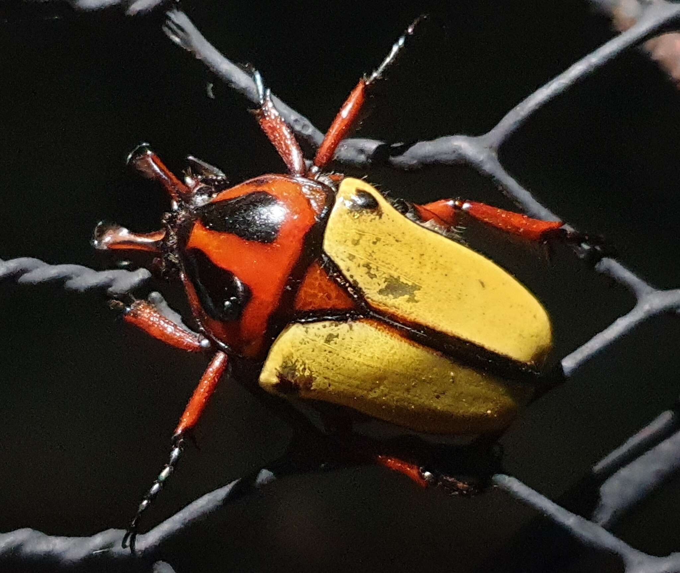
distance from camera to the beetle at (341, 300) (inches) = 2.1
